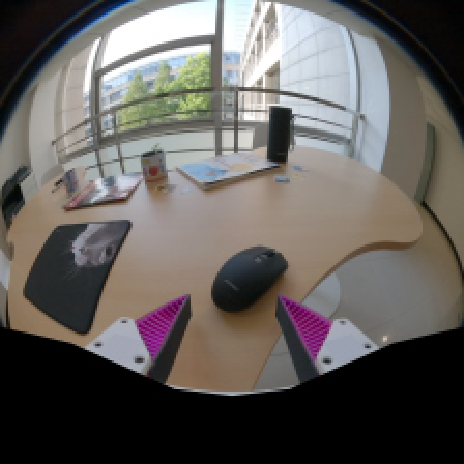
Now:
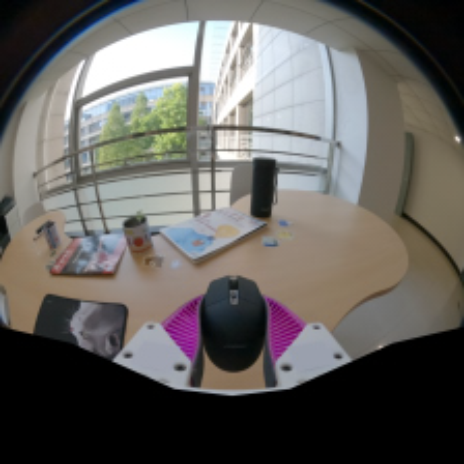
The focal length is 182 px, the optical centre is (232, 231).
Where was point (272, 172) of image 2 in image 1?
[288, 120]
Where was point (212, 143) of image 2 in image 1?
[236, 104]
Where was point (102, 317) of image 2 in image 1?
[105, 233]
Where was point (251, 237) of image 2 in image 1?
[264, 173]
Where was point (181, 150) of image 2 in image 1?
[204, 110]
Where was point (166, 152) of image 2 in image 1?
[190, 112]
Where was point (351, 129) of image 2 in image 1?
[374, 104]
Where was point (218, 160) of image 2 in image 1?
[242, 120]
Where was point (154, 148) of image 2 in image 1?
[177, 108]
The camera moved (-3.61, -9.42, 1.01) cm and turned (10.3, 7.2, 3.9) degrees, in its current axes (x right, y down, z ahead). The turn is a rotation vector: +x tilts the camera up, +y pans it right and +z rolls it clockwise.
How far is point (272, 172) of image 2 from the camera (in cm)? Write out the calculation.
Same point in image 1: (288, 120)
Lens distortion: too large to triangulate
Depth ≈ 58.3 cm
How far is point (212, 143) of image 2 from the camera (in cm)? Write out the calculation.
Same point in image 1: (236, 104)
Lens distortion: too large to triangulate
Depth ≈ 153.1 cm
